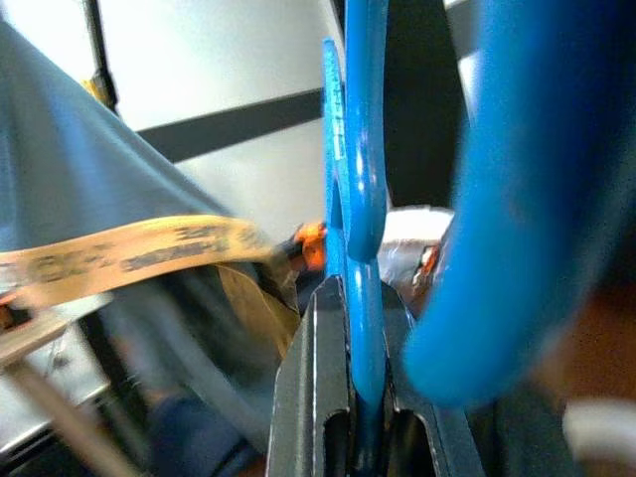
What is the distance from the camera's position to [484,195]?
0.063 m

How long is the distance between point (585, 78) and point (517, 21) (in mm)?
17

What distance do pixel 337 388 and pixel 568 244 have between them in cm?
4.2

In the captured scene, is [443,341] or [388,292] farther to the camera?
[388,292]

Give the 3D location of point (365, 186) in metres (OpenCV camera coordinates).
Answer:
(0.008, -0.008, 0.067)

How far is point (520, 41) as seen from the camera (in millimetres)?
79

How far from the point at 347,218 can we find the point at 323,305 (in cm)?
2.2

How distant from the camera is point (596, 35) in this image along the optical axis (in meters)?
0.074

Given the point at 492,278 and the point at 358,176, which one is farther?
the point at 358,176

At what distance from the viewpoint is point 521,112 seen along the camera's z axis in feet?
0.195

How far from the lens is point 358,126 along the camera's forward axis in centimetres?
6.9

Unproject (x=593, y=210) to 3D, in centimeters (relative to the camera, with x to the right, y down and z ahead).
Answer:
(4.1, -0.3, 6.0)

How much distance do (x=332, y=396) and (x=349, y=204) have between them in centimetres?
3.2

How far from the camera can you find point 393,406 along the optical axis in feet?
0.214

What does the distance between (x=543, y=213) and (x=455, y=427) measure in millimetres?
36

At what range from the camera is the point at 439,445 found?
0.061m

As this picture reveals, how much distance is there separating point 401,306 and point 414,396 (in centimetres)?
2.0

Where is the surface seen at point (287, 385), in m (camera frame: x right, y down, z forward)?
(-0.005, 0.026, 0.070)

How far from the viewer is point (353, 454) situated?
0.229 feet

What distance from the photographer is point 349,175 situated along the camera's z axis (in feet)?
0.227
